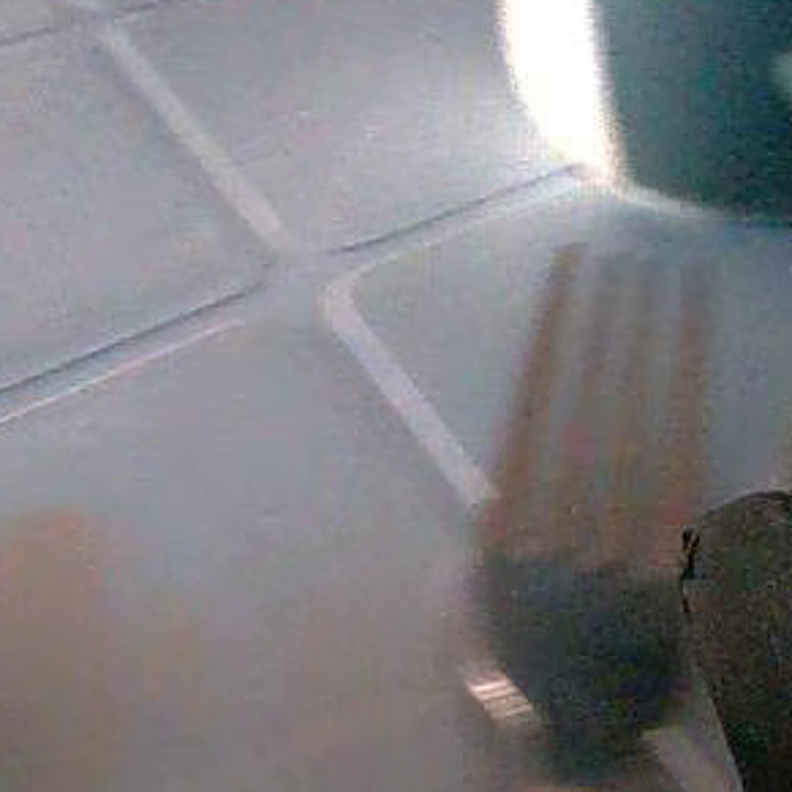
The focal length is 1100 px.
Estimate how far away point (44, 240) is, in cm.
16.3
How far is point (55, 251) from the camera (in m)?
0.162
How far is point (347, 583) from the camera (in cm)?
11.9
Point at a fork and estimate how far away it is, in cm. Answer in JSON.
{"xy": [600, 480], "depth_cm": 12.8}
